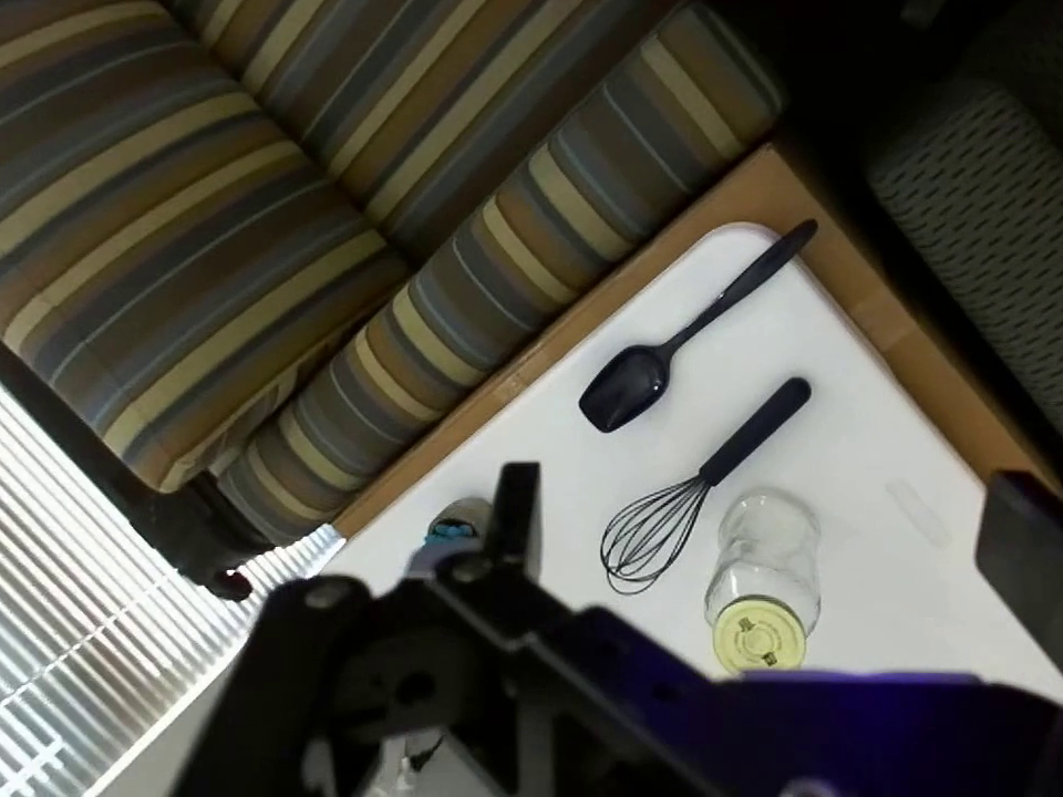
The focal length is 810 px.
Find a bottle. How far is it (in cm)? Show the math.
Position in the image: (762, 596)
Edges: (712, 580), (817, 580)
Size in the image = 817 - 712 = 105 px
Real size: about 8.4 cm
Depth = focal length * real size / size in the image = 810 * 8.4 / 105 = 64.8 cm
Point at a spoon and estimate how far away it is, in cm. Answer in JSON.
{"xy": [623, 391], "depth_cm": 70.9}
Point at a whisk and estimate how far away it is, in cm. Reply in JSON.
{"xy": [648, 529], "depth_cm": 77.8}
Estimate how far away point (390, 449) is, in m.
0.909
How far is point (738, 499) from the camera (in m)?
0.751
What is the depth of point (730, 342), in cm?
70.4
